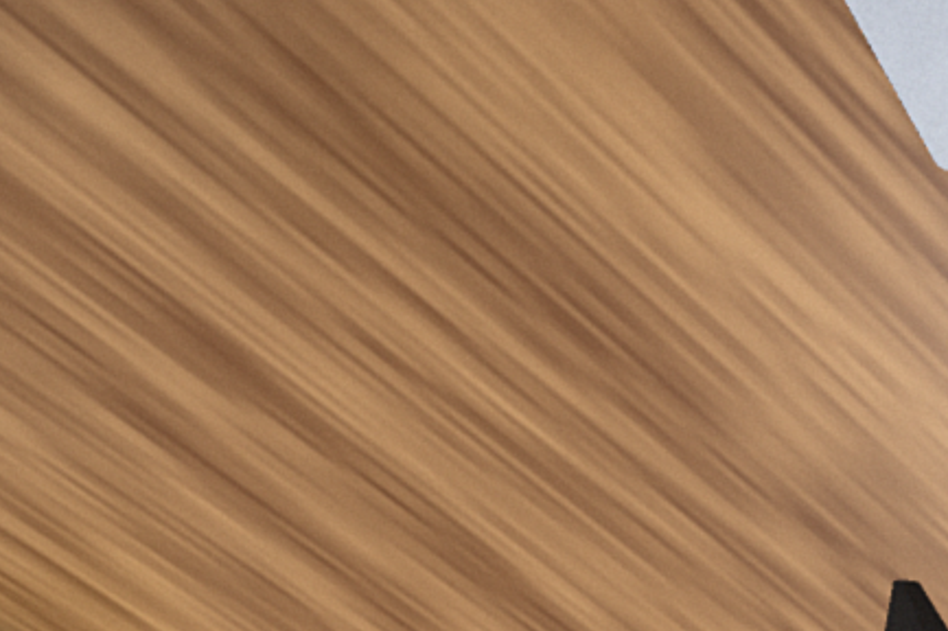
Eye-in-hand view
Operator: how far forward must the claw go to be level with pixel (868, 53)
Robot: Pixel (868, 53) is 2.4 inches ahead.
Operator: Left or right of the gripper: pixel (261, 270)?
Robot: That's left.
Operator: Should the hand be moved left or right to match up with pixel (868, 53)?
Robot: For pixel (868, 53), it's right.
